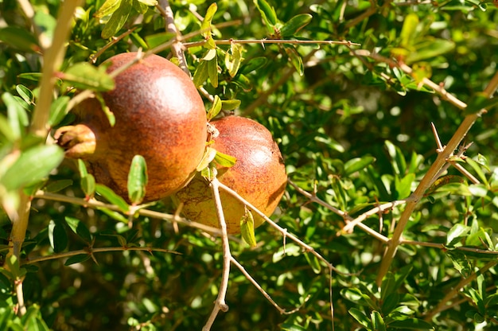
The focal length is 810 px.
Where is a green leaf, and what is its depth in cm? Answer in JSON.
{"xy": [88, 77], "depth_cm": 45.9}
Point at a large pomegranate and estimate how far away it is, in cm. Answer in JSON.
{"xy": [142, 127], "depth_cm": 52.2}
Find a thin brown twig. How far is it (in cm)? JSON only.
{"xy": [264, 291], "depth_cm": 61.2}
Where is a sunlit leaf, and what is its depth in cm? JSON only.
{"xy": [137, 180], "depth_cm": 50.6}
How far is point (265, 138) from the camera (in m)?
0.638
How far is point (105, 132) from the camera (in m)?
0.524
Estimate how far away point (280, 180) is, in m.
0.639
